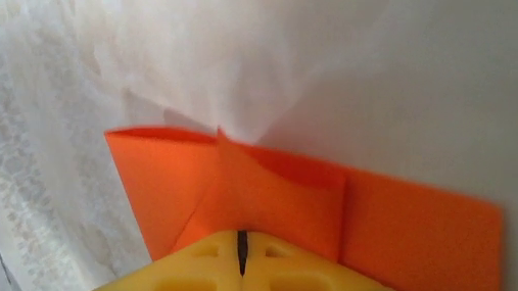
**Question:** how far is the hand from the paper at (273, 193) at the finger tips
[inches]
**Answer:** 0.8 in

